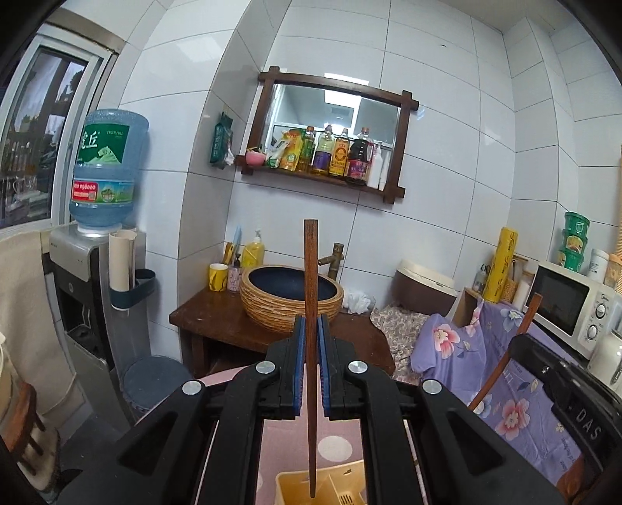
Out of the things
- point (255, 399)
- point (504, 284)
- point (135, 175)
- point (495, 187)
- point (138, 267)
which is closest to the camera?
point (255, 399)

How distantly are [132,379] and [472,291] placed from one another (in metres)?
1.601

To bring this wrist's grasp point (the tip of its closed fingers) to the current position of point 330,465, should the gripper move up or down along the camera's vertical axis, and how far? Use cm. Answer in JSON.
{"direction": "down", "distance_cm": 35.4}

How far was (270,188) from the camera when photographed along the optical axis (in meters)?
1.056

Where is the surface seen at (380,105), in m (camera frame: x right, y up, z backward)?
(0.326, 0.743, -0.931)

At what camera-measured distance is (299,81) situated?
88.6 cm

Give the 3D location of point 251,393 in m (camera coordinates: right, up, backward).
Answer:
(-0.019, -0.042, -0.065)

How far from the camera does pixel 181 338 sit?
31.93 inches

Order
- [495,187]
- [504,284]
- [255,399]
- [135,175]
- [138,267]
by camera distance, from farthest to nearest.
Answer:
[495,187] > [504,284] > [138,267] > [135,175] > [255,399]

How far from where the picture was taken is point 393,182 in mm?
981

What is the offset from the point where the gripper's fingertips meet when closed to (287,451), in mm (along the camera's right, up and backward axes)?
(-47, -332, -219)

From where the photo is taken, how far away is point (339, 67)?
2.913ft

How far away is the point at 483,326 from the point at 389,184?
788 mm

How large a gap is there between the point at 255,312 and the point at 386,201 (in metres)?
0.723

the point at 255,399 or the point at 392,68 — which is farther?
the point at 392,68

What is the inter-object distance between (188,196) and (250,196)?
0.392m

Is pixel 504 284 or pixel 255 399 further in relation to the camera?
pixel 504 284

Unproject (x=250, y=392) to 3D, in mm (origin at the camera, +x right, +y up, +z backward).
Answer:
(-19, -42, -66)

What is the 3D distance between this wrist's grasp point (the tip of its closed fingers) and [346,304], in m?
0.962

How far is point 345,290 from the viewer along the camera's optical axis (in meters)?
1.118

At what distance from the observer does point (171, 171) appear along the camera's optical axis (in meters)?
0.664

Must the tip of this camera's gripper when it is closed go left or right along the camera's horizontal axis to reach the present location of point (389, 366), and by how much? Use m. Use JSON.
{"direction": "right", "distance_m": 0.253}

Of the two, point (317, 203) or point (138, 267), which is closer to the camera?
point (138, 267)

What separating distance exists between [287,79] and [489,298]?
55.66 inches

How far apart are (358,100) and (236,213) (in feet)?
2.637

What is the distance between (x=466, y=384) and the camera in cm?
66.9

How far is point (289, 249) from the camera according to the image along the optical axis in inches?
43.79
